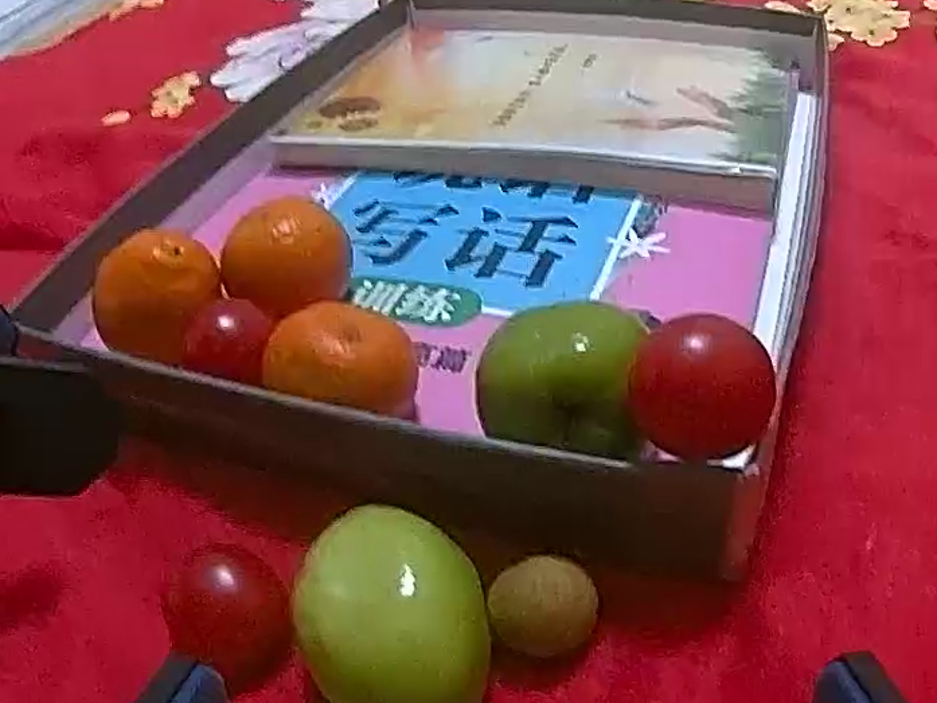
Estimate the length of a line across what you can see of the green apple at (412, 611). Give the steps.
Physical size ~ 3.9 cm
Endpoints: (307, 663), (480, 579)
Apparent size = sqrt((480 - 307)**2 + (663 - 579)**2) = 192 px
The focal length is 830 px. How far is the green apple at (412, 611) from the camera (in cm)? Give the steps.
Depth = focal length * physical size / apparent size = 830 * 3.9 / 192 = 16.9 cm
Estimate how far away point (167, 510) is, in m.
0.206
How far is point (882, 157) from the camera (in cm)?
28.8
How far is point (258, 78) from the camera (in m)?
0.390
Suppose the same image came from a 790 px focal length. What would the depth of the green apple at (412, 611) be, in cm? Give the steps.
Depth = focal length * physical size / apparent size = 790 * 3.9 / 192 = 16.0 cm
